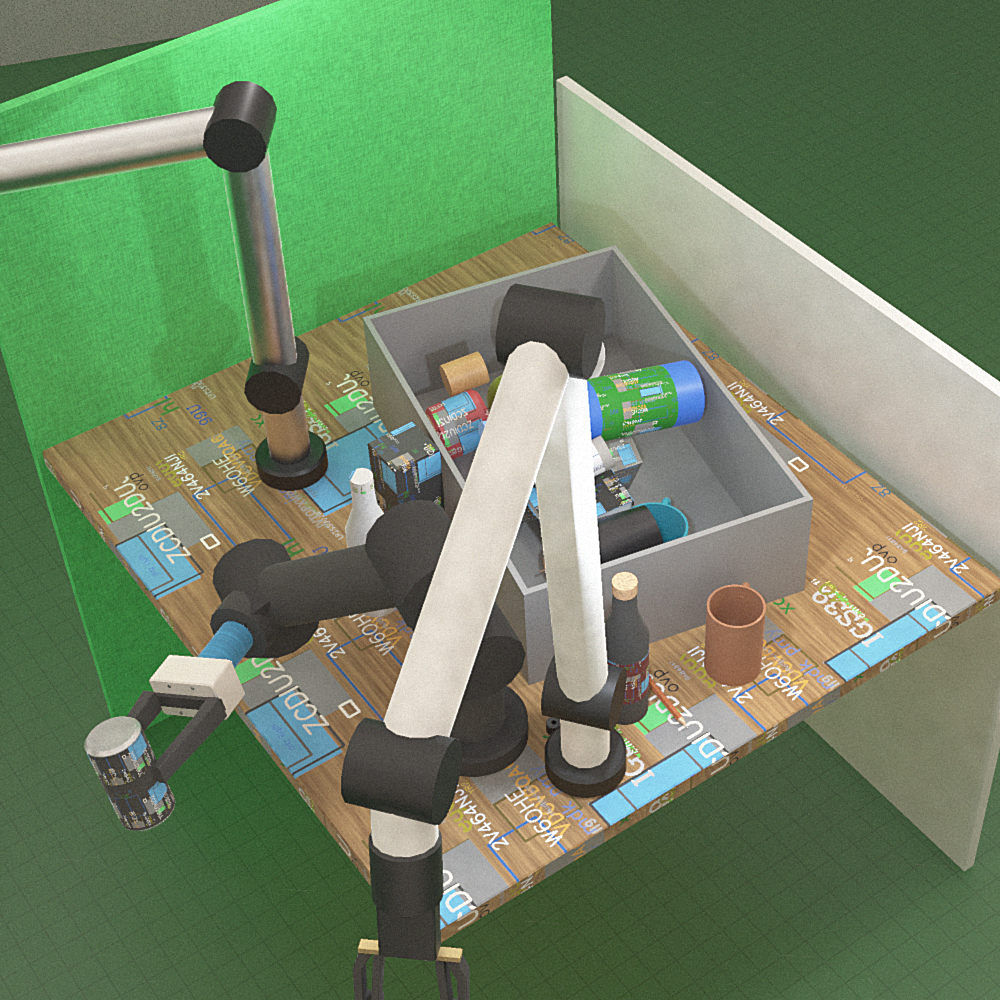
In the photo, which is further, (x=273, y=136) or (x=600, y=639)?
(x=273, y=136)

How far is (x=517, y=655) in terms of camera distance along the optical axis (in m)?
2.193

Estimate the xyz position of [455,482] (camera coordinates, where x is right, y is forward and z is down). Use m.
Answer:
(-0.058, 2.452, -0.023)

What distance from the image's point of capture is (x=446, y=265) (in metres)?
3.042

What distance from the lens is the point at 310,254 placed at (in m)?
2.859

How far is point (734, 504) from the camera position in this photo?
103.20 inches

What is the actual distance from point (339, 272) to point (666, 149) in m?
0.538

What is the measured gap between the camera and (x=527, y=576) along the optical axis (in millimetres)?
2540

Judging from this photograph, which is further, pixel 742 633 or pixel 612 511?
pixel 612 511

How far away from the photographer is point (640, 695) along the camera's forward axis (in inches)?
91.39

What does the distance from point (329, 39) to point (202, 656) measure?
942 mm

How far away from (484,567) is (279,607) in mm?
677

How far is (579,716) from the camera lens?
2.180 meters

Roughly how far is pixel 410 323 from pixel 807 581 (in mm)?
688

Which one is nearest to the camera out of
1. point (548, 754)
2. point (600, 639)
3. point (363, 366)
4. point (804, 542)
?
point (600, 639)

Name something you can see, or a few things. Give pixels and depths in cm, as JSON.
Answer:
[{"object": "pencil", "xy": [666, 702], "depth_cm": 236.3}, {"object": "jar", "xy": [458, 422], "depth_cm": 264.3}]

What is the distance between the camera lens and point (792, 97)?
15.108ft

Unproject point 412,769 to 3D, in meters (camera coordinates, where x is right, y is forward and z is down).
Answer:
(-0.074, 1.579, 0.227)
